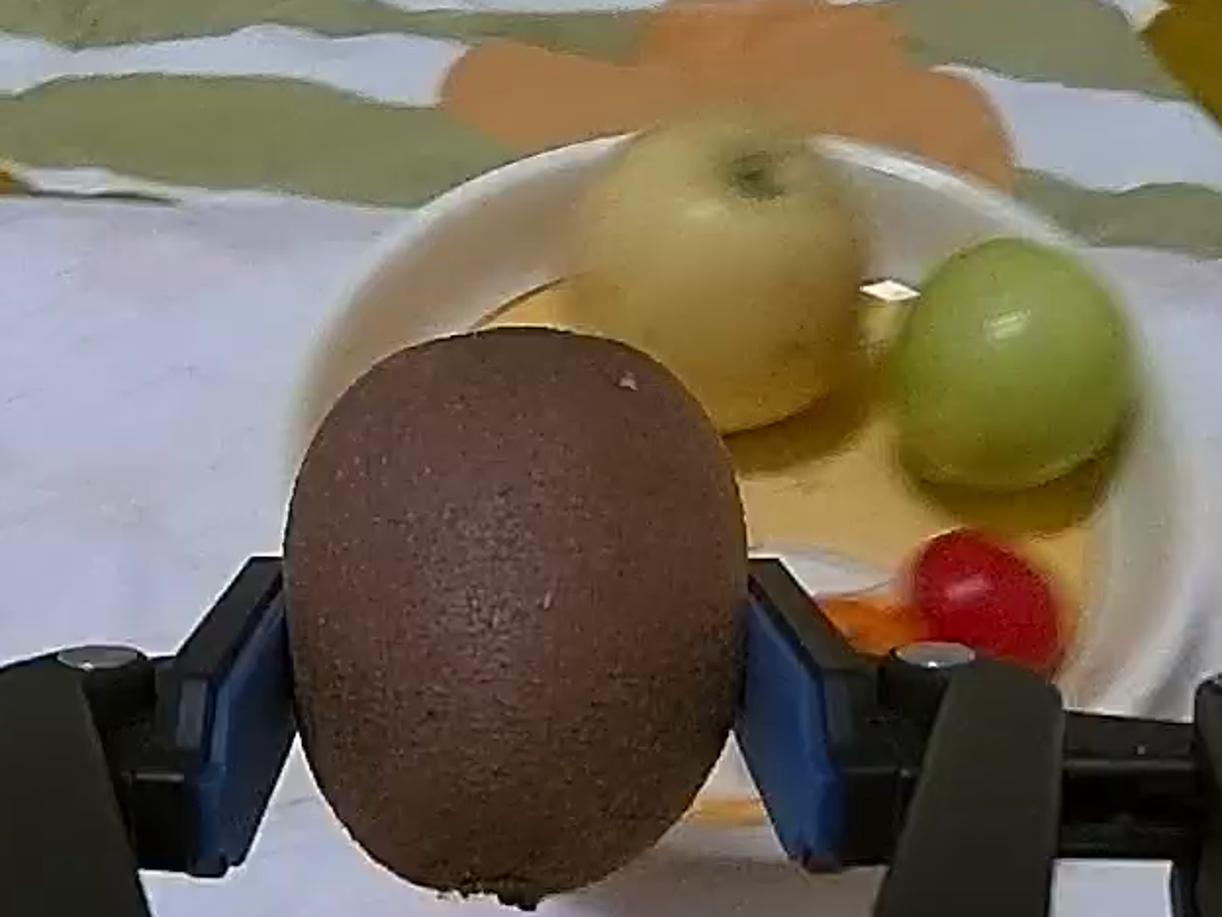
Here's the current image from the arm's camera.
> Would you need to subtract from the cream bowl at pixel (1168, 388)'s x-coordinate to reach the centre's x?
Yes.
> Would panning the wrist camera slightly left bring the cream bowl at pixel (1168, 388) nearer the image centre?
No.
